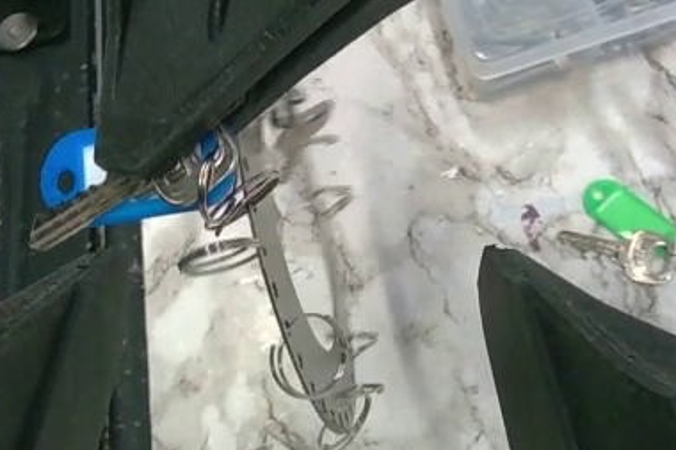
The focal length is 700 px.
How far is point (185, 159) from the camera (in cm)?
14.8
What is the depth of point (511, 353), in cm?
12.7
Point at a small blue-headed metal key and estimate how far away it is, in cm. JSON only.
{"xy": [70, 169], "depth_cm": 15.6}
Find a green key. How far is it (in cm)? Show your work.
Position in the image: (612, 205)
Endpoints: (618, 236), (642, 199)
Size in the image = sqrt((642 - 618)^2 + (236 - 199)^2) = 44 px
True size ≈ 2.3 cm
Distance from the camera = focal length * true size / size in the image = 700 * 2.3 / 44 = 36.6 cm
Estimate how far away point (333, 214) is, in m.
0.377
